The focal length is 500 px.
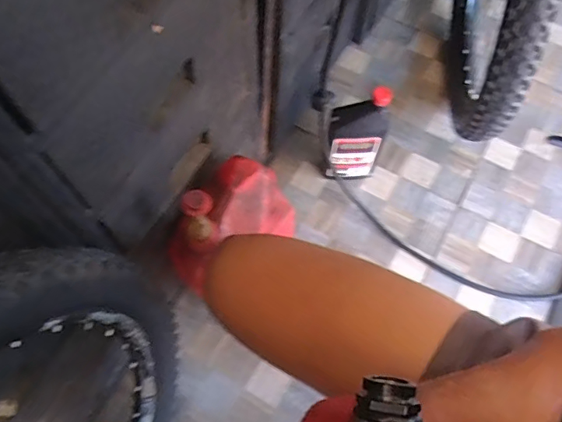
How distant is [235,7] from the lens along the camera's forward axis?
23.90 inches

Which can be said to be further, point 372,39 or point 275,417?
point 372,39

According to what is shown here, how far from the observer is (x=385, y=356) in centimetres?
44.2

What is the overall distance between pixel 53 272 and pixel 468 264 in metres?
0.83

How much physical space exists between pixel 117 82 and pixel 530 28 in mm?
519

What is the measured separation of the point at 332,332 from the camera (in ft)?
1.50

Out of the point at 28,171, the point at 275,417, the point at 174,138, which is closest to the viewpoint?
the point at 28,171

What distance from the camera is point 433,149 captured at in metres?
1.13

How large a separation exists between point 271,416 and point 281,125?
1.931ft

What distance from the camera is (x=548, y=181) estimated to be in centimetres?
110.2

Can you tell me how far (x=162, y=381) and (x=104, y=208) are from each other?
1.041ft

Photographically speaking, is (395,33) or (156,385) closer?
(156,385)

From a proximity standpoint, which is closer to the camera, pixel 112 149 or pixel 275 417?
pixel 112 149

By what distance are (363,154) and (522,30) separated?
403 mm

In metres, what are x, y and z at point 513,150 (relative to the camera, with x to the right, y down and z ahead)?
(0.523, -0.136, 1.128)

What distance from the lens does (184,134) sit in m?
0.66

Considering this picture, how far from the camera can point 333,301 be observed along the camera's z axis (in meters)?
0.46

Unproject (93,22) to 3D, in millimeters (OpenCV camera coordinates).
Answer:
(-145, -146, 387)

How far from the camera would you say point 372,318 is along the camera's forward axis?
1.495ft

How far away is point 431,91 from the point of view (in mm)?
1181

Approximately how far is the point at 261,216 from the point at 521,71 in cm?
41.5

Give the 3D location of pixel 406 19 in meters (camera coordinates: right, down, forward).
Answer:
(0.317, -0.482, 1.265)

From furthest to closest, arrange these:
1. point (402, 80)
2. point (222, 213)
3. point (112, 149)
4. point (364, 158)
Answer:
point (402, 80), point (364, 158), point (222, 213), point (112, 149)
